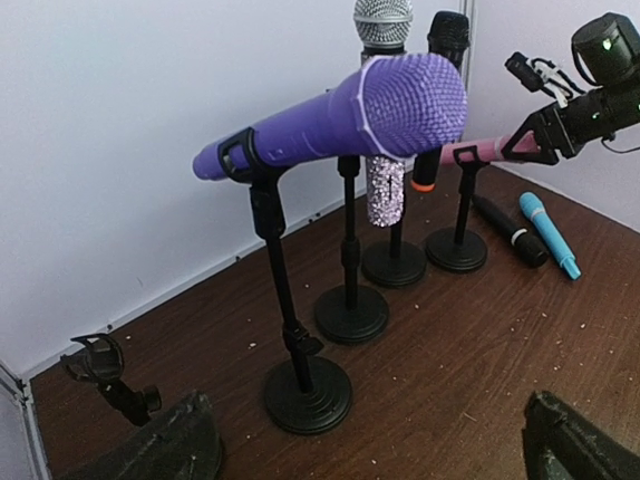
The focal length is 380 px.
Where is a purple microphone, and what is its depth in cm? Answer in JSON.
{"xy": [399, 106], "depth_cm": 14.2}
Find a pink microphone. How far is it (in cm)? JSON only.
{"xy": [488, 147], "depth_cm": 50.8}
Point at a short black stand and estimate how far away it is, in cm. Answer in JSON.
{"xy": [308, 393], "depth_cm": 42.2}
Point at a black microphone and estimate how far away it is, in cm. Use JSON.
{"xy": [449, 32], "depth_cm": 36.8}
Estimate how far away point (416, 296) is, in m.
0.58
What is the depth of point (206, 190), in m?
0.58
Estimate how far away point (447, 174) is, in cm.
90.1
